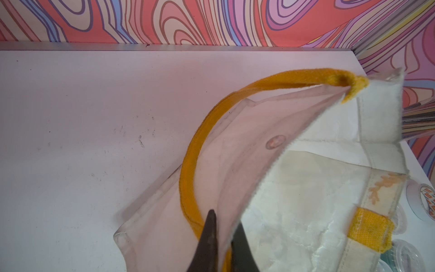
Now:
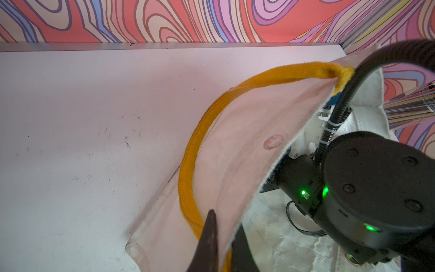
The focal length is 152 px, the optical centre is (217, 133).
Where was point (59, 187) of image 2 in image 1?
[77, 182]
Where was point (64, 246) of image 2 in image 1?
[79, 239]
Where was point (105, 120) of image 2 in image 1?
[120, 118]
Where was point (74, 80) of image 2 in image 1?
[93, 79]
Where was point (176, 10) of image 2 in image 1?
[192, 14]
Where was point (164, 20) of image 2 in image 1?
[180, 23]
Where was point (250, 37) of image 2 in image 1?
[262, 42]
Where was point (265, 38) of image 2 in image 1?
[277, 42]
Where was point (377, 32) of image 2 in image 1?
[392, 39]
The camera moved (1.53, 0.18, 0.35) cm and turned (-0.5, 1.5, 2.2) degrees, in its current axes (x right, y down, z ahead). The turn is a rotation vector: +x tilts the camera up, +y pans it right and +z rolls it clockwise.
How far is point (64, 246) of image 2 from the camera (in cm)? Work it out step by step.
In image 1: (79, 239)
Lens distortion: small, but non-square pixels can throw off triangulation
Depth by eye ≈ 21.8 cm
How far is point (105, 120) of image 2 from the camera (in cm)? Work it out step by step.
In image 1: (120, 118)
Lens distortion: small
With the camera's turn undone = (120, 118) rotated by (0.5, -1.5, -2.2) degrees = (114, 120)
Parallax in x = 114 - 105 = 9 px, too small to triangulate
Depth by eye ≈ 29.0 cm
